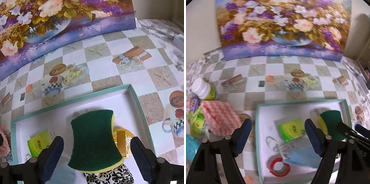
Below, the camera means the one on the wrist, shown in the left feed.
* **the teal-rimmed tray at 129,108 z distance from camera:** 7.9 inches
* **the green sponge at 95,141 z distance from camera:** 5.6 inches
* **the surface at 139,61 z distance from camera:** 9.8 inches
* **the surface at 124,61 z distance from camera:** 10.2 inches
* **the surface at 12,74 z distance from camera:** 14.8 inches
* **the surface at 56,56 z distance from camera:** 12.9 inches
